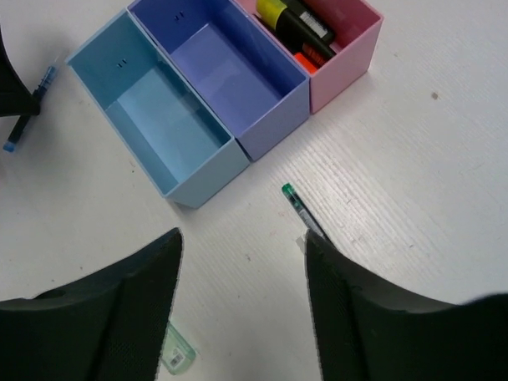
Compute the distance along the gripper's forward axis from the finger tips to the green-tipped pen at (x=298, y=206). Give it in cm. 10.5
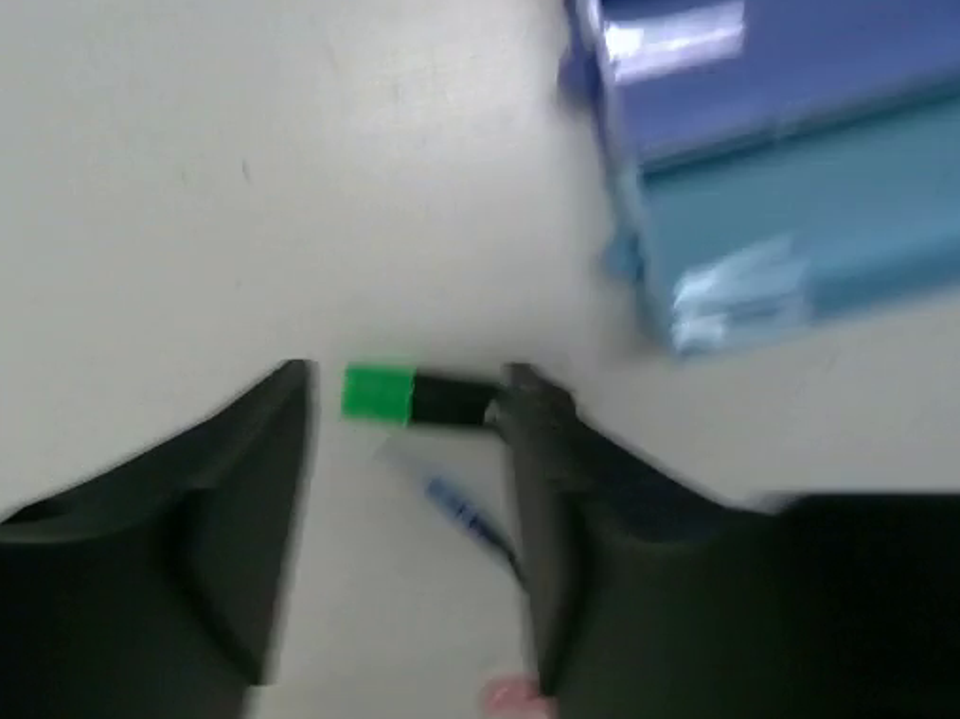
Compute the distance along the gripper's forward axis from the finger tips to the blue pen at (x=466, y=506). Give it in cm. 6.4
